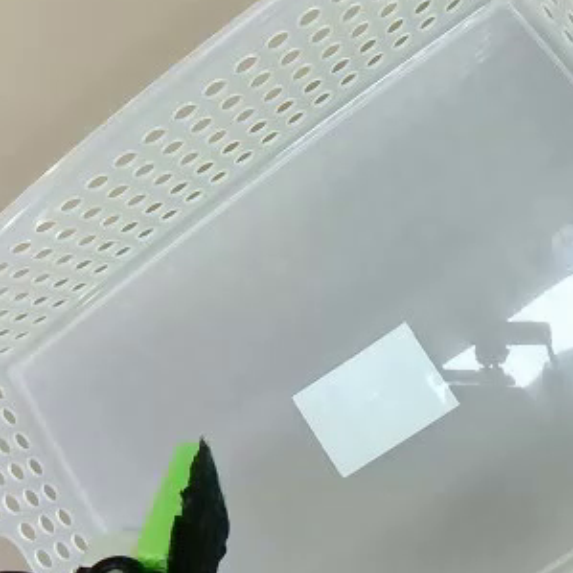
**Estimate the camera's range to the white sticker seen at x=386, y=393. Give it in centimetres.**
I'd say 24.1 cm.

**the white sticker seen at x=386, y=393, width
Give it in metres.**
It's about 0.034 m across.

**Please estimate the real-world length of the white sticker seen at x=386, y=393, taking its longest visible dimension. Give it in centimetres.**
My estimate is 5.0 cm.

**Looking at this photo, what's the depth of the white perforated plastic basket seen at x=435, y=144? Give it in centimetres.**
It's 25.1 cm away.

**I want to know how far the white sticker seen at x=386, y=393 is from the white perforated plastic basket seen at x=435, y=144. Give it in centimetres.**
My estimate is 9.1 cm.

